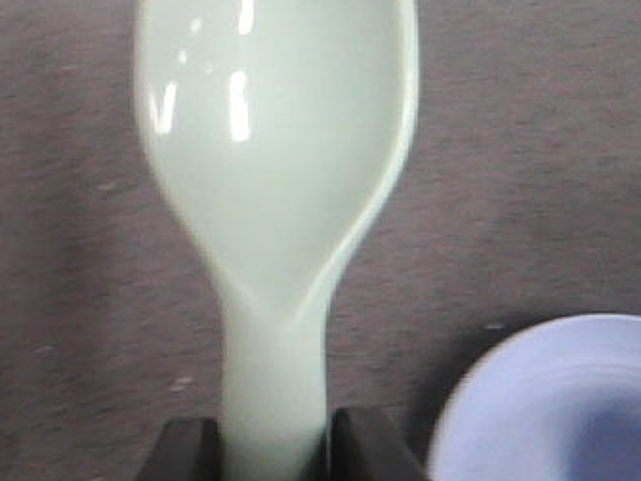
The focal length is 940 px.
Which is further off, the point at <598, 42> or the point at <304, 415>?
The point at <598, 42> lies farther out.
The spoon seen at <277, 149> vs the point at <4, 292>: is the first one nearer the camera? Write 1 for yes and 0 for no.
1
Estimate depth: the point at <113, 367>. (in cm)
Around 42.8 cm.
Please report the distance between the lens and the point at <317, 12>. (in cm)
The point at <317, 12> sits about 13.5 cm away.
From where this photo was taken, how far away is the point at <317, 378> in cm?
11.8 cm from the camera.
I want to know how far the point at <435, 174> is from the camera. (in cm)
The depth is 54.4 cm.
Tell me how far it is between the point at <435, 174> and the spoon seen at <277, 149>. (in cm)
About 42.1 cm.
